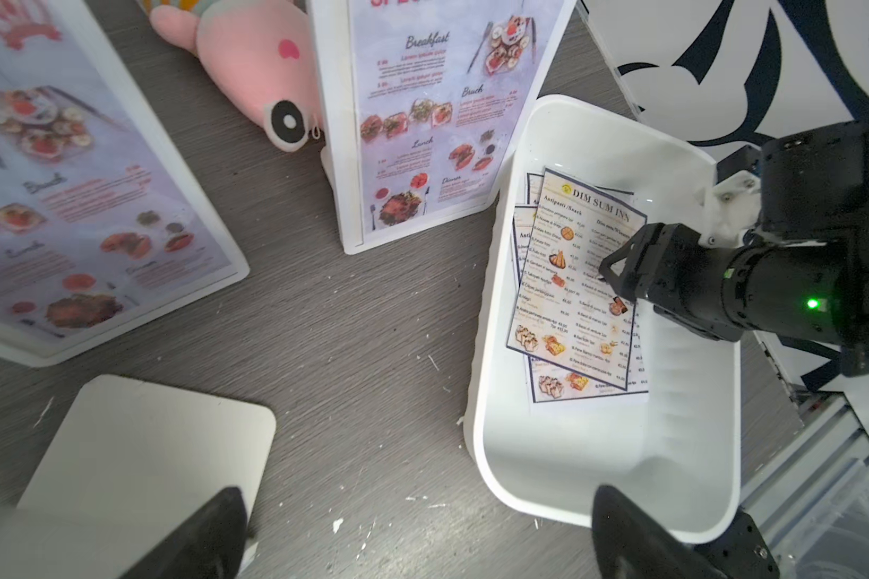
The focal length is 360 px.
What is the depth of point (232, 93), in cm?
29.6
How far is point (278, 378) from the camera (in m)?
0.311
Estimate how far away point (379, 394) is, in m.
0.327
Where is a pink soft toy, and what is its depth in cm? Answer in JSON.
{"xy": [248, 38], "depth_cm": 27.7}
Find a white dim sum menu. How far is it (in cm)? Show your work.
Location: (573, 323)
Endpoints: (567, 369), (602, 192)
Size in pixels = √((602 - 567)² + (369 - 192)²) = 180 px
Physical size ≈ 20.4 cm
Depth = focal length × physical size / size in pixels = 360 × 20.4 / 180 = 40.8 cm
